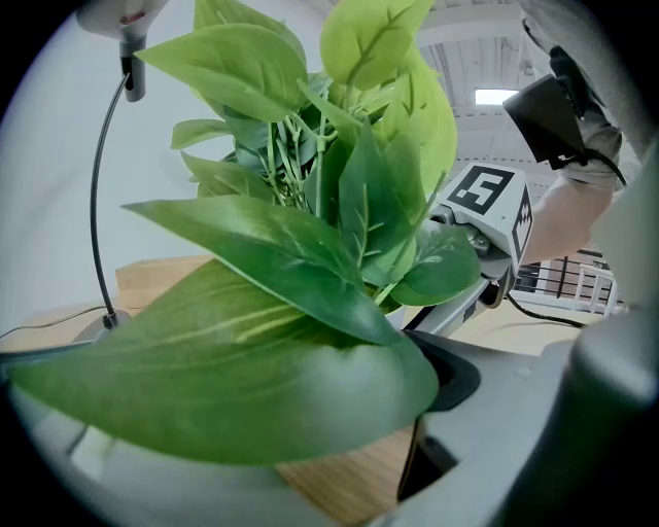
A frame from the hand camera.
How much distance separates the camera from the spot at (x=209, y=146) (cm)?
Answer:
29.4cm, roughly.
